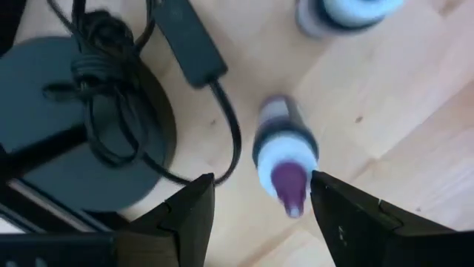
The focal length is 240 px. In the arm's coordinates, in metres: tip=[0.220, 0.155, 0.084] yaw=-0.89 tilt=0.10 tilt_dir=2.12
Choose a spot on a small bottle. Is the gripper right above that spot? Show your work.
Small bottle: at (285, 144)
Where the gripper would land: (261, 177)
Gap right in the picture: about 0.010 m
Gap up in the picture: about 0.016 m
Picture right, in the arm's axes = (cos(yaw), sin(yaw)) = (cos(-0.89), sin(-0.89)) = (0.629, -0.777)
Picture up, in the arm's axes = (-sin(yaw), cos(yaw)) = (0.777, 0.629)
Move = gap right * picture right + gap up * picture up = 0.010 * (0.629, -0.777) + 0.016 * (0.777, 0.629) = (0.019, 0.002) m
Goal = tip + move = (0.220, 0.155) + (0.019, 0.002) = (0.239, 0.157) m
Length of the move = sqrt(0.019^2 + 0.002^2) = 0.019 m
Lined up (within 0.02 m)? 0.019 < 0.02, so yes
